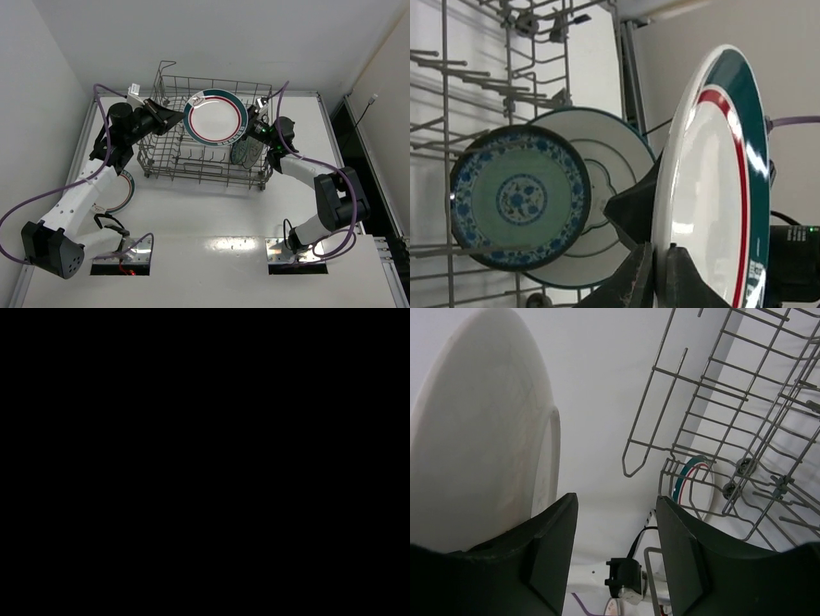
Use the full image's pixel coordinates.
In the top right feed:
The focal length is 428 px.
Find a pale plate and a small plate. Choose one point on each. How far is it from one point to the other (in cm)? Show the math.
Pale plate: at (615, 169), depth ≈ 47.4 cm
Small plate: at (520, 197), depth ≈ 44.0 cm
Difference in the image plane ≈ 9.8 cm
Depth difference = 47.4 − 44.0 = 3.4 cm
Total distance = √(difference in the image plane² + depth difference²) = √(9.8² + 3.4²) = 10.4 cm
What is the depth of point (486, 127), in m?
0.520
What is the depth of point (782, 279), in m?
0.390
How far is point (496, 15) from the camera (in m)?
0.561
